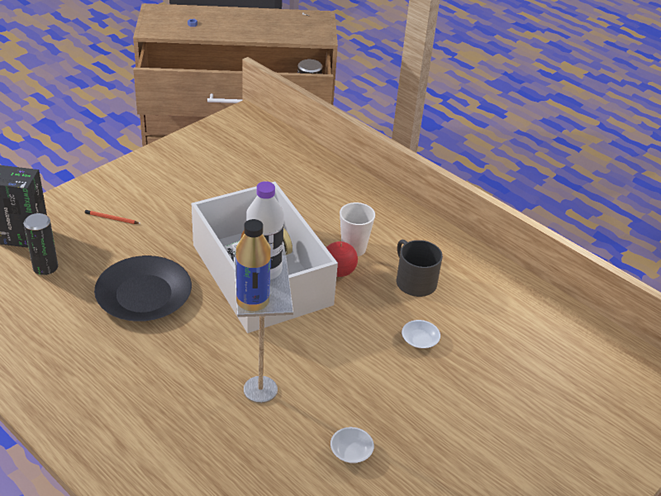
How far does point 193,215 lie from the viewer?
2006 millimetres

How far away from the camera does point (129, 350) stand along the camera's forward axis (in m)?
1.826

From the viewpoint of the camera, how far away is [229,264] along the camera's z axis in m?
1.867

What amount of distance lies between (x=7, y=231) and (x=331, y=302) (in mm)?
724

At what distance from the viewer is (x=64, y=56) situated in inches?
167.36

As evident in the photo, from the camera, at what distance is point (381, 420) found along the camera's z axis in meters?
1.733

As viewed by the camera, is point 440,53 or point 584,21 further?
point 584,21

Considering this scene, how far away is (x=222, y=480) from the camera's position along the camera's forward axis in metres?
1.610

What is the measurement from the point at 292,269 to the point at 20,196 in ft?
1.955

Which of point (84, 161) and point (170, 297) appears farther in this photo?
point (84, 161)

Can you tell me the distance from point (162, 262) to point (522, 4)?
3.537m

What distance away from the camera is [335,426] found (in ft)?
5.629

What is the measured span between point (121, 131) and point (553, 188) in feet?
5.842

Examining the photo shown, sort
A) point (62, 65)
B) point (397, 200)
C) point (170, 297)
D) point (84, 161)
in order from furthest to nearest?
point (62, 65) > point (84, 161) > point (397, 200) > point (170, 297)

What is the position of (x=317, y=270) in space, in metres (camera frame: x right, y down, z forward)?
(-0.026, 0.046, 1.865)

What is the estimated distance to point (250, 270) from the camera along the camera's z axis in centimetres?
147.3

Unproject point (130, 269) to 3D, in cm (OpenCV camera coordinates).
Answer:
(-43.0, 4.7, 198.6)
